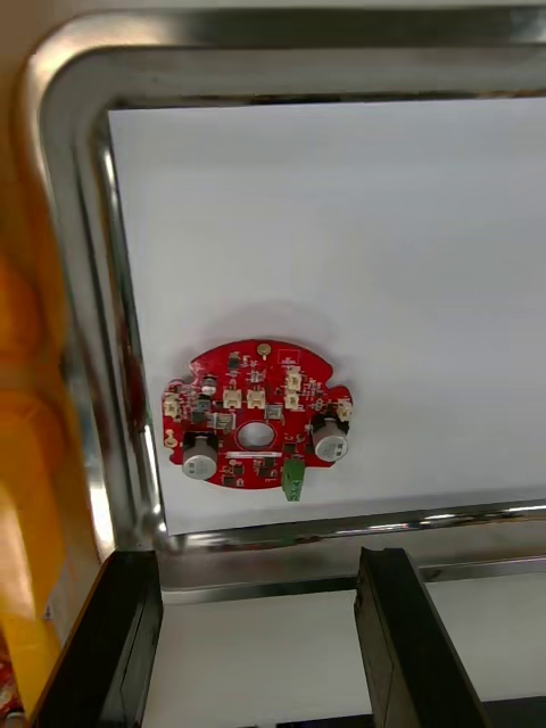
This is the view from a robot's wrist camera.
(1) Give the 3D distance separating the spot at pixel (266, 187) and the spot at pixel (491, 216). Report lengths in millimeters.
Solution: Straight-line distance, the spot at pixel (266, 187) to the spot at pixel (491, 216): 104 mm.
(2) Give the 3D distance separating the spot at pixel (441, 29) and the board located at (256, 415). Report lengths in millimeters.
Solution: Straight-line distance, the spot at pixel (441, 29) to the board located at (256, 415): 168 mm.
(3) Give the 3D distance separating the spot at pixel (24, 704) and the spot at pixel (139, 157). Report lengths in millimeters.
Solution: Straight-line distance, the spot at pixel (24, 704) to the spot at pixel (139, 157): 241 mm.
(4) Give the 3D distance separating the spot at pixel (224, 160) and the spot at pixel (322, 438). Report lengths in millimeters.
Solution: Straight-line distance, the spot at pixel (224, 160) to the spot at pixel (322, 438): 130 mm.
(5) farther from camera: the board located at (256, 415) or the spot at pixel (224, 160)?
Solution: Between the spot at pixel (224, 160) and the board located at (256, 415), the one that lies farther from the camera is the board located at (256, 415).
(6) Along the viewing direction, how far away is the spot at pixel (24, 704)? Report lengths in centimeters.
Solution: Looking through the camera, the spot at pixel (24, 704) is about 19.4 cm away.
